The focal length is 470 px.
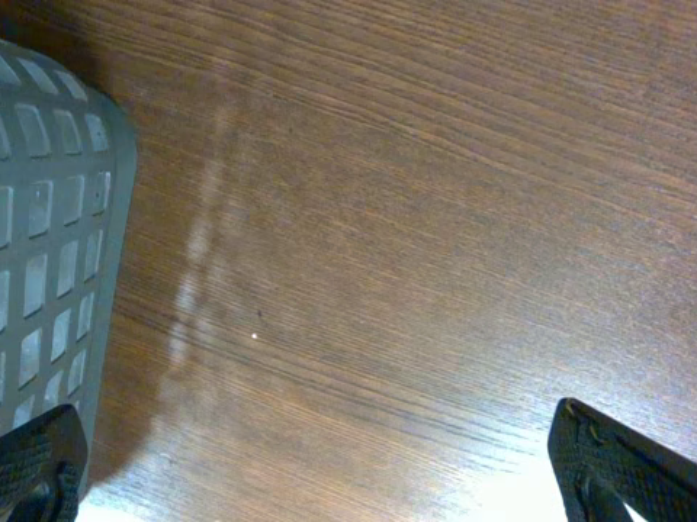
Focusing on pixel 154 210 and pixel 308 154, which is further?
pixel 154 210

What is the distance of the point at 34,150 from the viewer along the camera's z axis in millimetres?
171

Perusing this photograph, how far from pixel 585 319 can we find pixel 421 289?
0.292ft

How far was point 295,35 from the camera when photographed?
9.56 inches

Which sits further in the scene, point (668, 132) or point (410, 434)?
point (410, 434)

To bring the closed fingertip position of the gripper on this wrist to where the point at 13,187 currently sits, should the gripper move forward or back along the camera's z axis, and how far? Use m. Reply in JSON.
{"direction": "forward", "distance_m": 0.068}

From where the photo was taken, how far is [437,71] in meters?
0.24

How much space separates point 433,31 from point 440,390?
19.8 cm

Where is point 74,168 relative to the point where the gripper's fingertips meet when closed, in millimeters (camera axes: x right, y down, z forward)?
(-113, -74, 103)

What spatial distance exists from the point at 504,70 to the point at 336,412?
0.22 m

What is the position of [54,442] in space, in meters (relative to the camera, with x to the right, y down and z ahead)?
(-0.053, 0.033, 0.081)

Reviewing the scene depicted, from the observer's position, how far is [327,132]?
0.25m

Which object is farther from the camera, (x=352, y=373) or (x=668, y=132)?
(x=352, y=373)

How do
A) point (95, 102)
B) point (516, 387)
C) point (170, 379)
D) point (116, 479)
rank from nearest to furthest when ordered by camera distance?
point (95, 102), point (516, 387), point (170, 379), point (116, 479)

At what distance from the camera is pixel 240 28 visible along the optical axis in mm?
245

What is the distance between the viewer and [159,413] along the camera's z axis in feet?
1.04

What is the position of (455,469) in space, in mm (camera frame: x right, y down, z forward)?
(66, 130, 297)

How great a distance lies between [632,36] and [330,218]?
0.17 metres

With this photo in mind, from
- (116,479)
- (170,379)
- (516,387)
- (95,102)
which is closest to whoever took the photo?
(95,102)

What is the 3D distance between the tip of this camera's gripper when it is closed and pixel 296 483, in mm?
252

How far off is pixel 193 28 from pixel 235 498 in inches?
11.96

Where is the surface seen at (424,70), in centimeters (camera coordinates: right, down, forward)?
(3.8, -9.6, 24.0)

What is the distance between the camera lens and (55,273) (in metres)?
0.20

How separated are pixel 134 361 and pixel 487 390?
0.745 ft

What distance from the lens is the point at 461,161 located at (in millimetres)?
249

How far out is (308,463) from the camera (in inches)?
12.22

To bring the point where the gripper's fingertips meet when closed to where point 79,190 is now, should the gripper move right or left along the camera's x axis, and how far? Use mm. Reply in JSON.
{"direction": "left", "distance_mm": 115}
